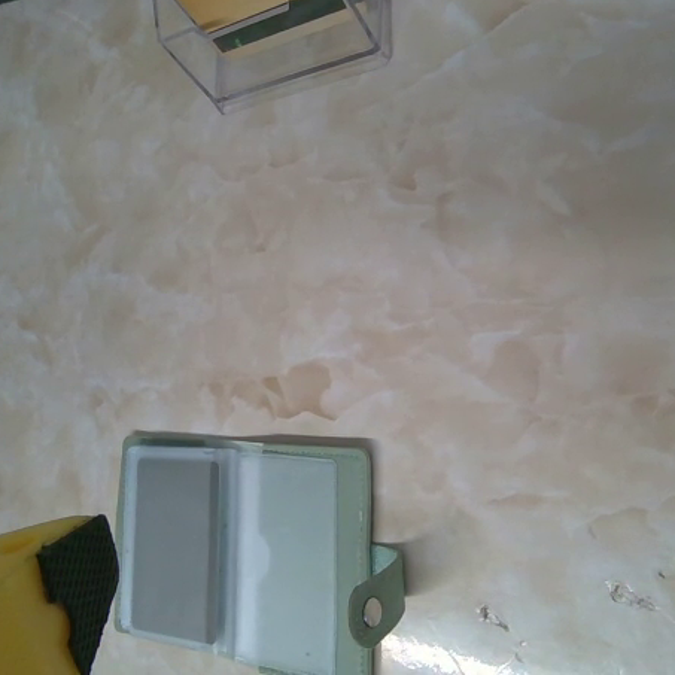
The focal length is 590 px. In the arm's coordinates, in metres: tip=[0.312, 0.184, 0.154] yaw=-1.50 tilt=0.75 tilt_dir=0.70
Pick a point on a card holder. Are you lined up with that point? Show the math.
Card holder: at (240, 556)
Going straight down, the gripper lands at: (582, 464)
Gap right in the image ≈ -0.159 m
Gap up in the image ≈ -0.049 m
Image right, in the arm's axes = (cos(yaw), sin(yaw)) = (cos(-1.50), sin(-1.50)) = (0.071, -0.997)
Image up, in the arm's axes = (-sin(yaw), cos(yaw)) = (0.997, 0.071)
Move = gap right × image right + gap up × image up = -0.159 × (0.071, -0.997) + (-0.049) × (0.997, 0.071) = (-0.060, 0.155) m
Goal = tip + move = (0.312, 0.184) + (-0.060, 0.155) = (0.252, 0.339) m
Distance to move = √((-0.060)² + 0.155²) = 0.166 m
Lined up (within 0.02 m)? 0.166 ≥ 0.02, so no
